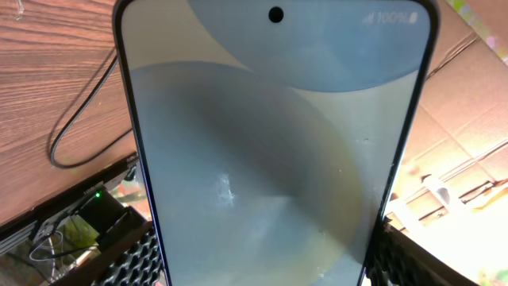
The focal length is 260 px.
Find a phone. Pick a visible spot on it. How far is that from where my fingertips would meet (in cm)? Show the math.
Where the fingertips would meet: at (252, 235), depth ≈ 9.5 cm
Phone: at (274, 83), depth ≈ 6.7 cm
Ahead = object depth − fingertip depth = 6.7 − 9.5 = -2.8 cm
Right of the fingertips ≈ 0.6 cm
Down from the fingertips ≈ -4.9 cm
Total distance = √(ahead² + right² + down²) = √((-2.8)² + 0.6² + (-4.9)²) = 5.7 cm
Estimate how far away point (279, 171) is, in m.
0.078
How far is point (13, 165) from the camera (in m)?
0.283
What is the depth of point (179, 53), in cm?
6.5
